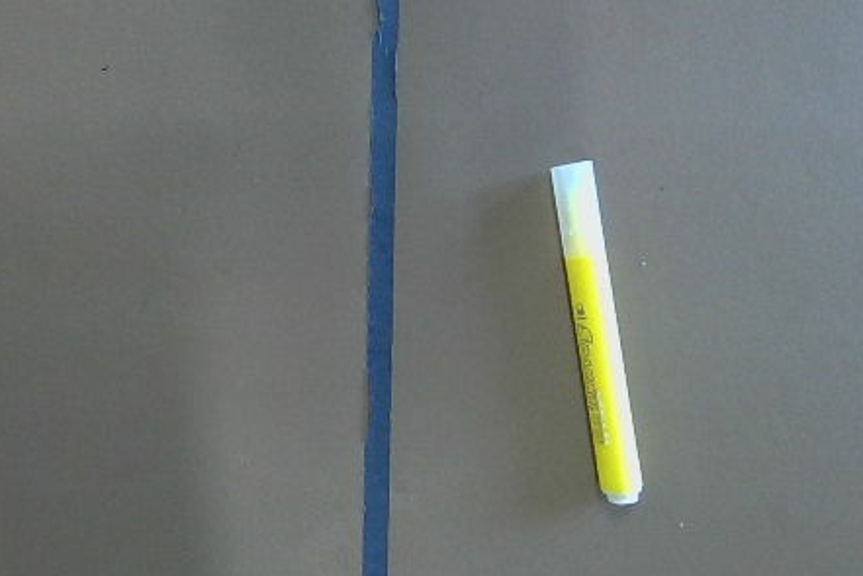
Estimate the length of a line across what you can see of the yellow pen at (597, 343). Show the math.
Real size ≈ 13.3 cm
Opposite edges: (570, 165), (623, 504)
Size in the image = sqrt((623 - 570)^2 + (504 - 165)^2) = 343 px
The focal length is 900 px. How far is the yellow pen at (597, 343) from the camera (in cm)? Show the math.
Depth = focal length * real size / size in the image = 900 * 13.3 / 343 = 34.9 cm
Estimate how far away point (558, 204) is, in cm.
34.7
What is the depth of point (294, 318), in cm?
35.8
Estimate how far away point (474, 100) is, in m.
0.351
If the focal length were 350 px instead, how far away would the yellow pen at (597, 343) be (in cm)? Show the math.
Depth = focal length * real size / size in the image = 350 * 13.3 / 343 = 13.6 cm
